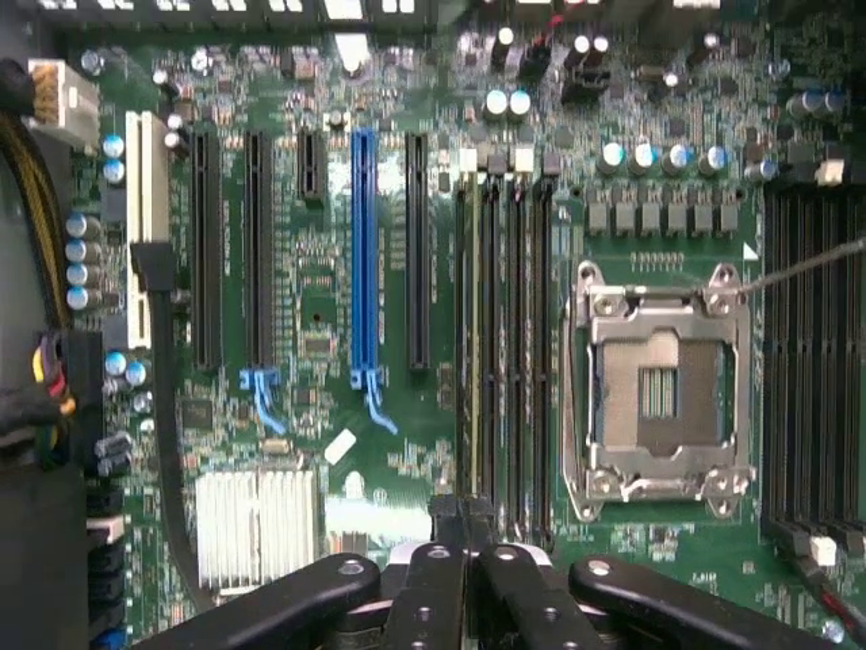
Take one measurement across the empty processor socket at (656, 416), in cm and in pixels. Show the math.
Actual size ≈ 8.4 cm
Edges: (653, 287), (658, 499)
Size in pixels = √((658 - 653)² + (499 - 287)²) = 212 px
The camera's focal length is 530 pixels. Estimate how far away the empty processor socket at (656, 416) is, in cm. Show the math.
Depth = focal length × actual size / size in pixels = 530 × 8.4 / 212 = 21.0 cm
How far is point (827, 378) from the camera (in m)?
0.215
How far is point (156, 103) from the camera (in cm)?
20.8
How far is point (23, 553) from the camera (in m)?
0.158
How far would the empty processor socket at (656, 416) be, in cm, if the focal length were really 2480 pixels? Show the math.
Depth = focal length × actual size / size in pixels = 2480 × 8.4 / 212 = 98.3 cm
